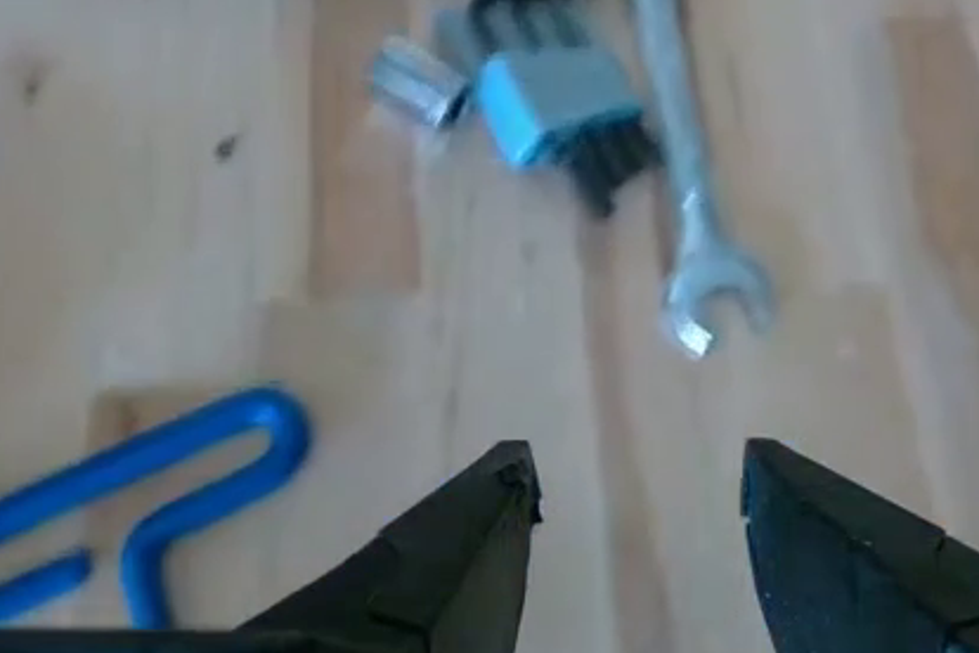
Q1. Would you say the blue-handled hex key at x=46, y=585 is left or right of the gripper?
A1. Pretty sure it's left.

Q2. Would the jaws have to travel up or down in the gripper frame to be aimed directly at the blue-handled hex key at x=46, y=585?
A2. Go down.

